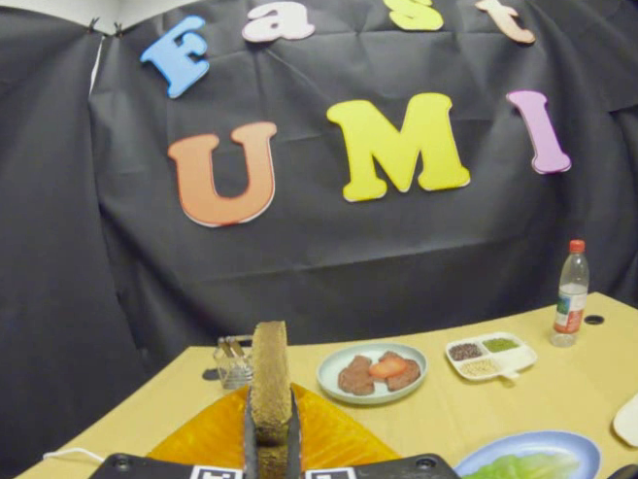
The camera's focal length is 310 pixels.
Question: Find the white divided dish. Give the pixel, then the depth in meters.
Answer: <520, 359>, 0.443 m

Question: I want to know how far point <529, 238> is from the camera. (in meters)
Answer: 0.761 m.

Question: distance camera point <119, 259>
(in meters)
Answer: Roughly 0.762 m from the viewpoint.

